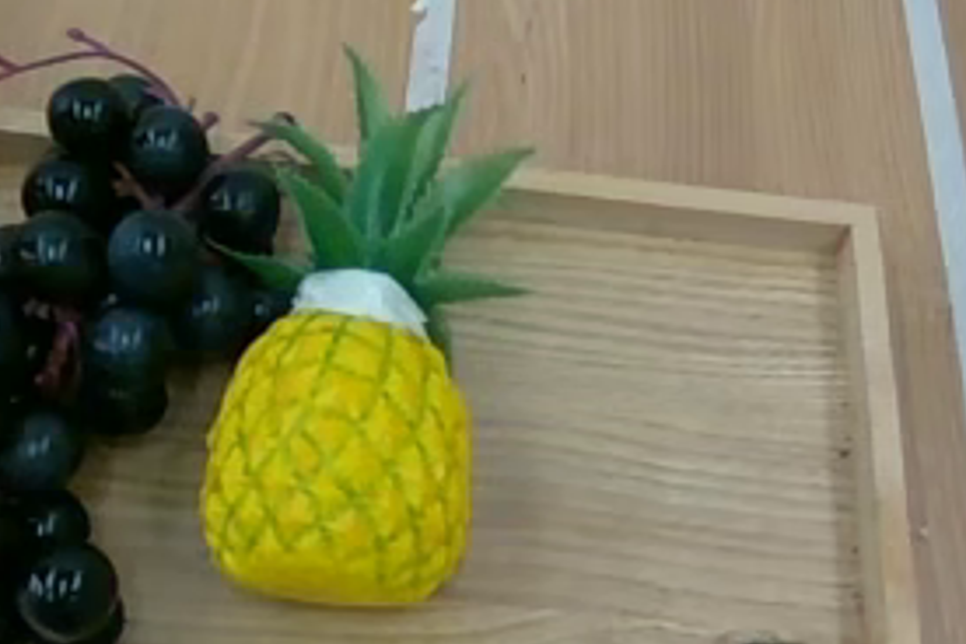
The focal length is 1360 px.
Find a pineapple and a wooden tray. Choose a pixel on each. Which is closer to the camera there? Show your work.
Pineapple: pixel (341, 428), depth ≈ 28.5 cm
Wooden tray: pixel (691, 460), depth ≈ 35.3 cm
Depths: 28.5 < 35.3
Closer: pineapple
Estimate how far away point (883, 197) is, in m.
0.415
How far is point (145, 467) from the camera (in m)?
0.337
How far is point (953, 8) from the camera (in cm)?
46.0
